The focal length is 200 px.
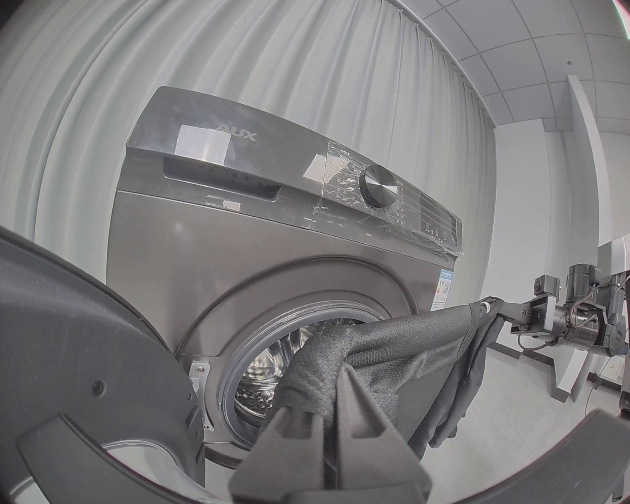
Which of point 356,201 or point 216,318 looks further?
point 356,201

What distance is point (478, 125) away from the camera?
1.515 meters

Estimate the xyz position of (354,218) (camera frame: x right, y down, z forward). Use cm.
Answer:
(5.1, -4.4, 24.8)

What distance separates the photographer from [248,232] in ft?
0.655

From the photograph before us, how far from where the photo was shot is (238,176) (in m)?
0.183

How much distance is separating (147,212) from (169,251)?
0.150 feet

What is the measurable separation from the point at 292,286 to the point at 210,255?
102mm

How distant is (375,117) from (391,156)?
0.758 ft

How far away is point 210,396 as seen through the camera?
0.201 meters

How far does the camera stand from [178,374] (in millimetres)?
126

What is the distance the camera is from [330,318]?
0.260m

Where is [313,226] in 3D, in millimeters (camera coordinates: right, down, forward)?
(-2, -30, 227)

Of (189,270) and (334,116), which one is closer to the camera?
(189,270)

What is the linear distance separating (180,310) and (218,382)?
0.357 ft

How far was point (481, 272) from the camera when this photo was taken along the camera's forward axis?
5.565 feet

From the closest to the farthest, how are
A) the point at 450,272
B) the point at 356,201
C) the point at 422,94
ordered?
the point at 356,201, the point at 450,272, the point at 422,94

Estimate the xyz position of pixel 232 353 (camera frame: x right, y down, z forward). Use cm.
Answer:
(-10.2, 12.3, 21.2)

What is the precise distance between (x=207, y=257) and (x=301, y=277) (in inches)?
4.40

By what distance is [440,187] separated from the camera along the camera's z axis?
1174mm

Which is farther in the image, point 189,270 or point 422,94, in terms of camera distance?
point 422,94

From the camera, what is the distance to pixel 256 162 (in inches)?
7.33

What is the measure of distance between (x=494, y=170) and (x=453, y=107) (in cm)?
116.6

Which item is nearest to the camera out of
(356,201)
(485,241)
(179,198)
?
(179,198)
